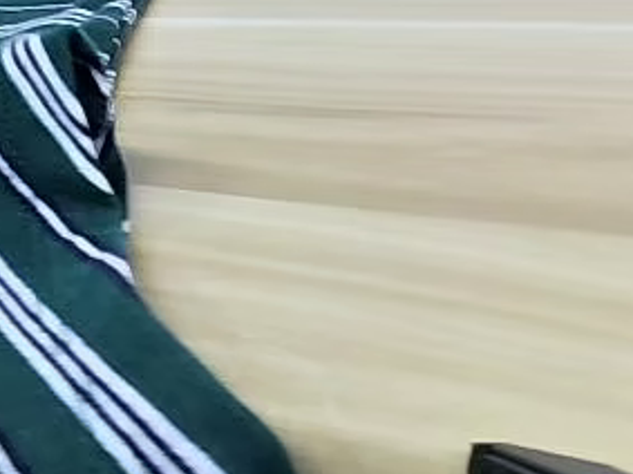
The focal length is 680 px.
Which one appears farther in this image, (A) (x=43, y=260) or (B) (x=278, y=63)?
(B) (x=278, y=63)

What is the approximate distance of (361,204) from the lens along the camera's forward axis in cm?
15.1

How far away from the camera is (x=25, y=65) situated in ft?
0.532

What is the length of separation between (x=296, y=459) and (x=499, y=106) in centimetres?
10.5

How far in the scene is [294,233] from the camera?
0.145 metres

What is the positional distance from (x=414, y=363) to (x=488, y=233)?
0.037m

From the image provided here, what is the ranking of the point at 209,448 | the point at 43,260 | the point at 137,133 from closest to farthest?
the point at 209,448
the point at 43,260
the point at 137,133

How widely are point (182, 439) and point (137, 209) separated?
0.222 feet

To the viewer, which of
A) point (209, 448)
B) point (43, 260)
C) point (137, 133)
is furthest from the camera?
point (137, 133)

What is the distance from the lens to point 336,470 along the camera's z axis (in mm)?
100

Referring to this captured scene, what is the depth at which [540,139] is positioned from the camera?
16.5 cm

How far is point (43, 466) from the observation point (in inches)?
3.94

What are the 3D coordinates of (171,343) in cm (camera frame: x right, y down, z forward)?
(-2.5, 1.8, 11.7)

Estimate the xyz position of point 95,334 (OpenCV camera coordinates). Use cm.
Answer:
(-4.0, 1.7, 11.9)

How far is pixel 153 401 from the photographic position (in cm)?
10.8

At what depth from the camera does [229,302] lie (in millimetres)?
130

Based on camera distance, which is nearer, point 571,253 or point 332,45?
point 571,253

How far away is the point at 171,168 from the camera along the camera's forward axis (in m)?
0.165

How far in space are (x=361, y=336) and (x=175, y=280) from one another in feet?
0.130

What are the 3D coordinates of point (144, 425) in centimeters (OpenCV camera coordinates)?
(-2.8, 3.0, 10.4)

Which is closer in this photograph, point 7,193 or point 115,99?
point 7,193

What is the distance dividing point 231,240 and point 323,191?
0.024 meters

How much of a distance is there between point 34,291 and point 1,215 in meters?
0.025
